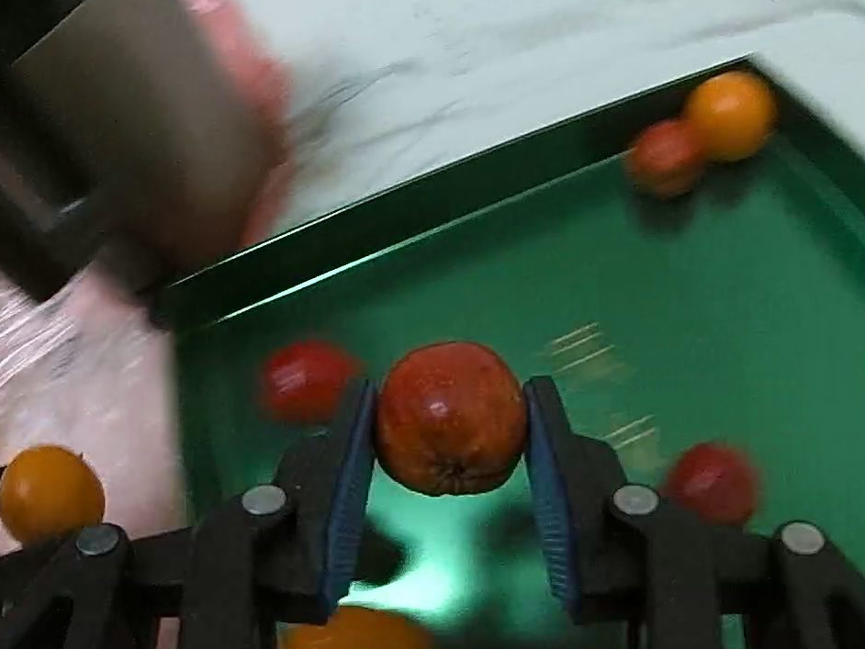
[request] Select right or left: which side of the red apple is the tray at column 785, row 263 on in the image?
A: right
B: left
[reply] A
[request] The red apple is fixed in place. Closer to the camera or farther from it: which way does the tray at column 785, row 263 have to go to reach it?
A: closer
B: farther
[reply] A
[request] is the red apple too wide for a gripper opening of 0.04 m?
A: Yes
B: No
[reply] B
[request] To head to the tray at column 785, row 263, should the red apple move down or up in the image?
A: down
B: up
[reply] B
